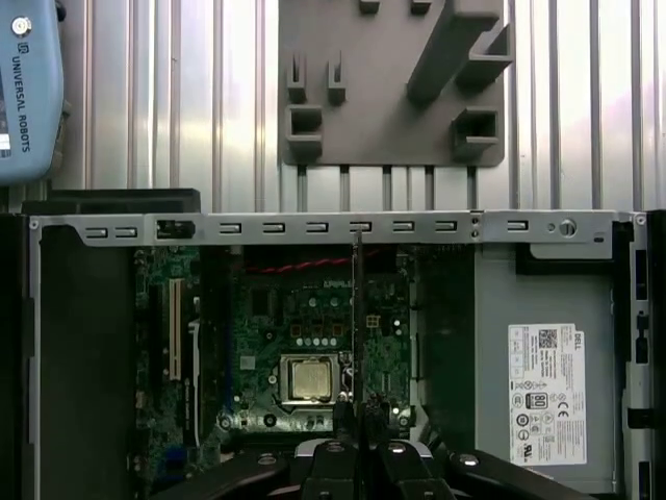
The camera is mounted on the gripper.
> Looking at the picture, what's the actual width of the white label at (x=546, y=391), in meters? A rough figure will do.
0.04m.
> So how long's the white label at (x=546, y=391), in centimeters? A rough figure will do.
8cm.
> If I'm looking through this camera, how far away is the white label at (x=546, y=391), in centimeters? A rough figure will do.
23cm.
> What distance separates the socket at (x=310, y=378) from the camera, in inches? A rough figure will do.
14in.
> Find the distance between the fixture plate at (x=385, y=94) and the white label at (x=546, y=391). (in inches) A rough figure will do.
11in.
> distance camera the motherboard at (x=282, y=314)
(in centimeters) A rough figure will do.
36cm.
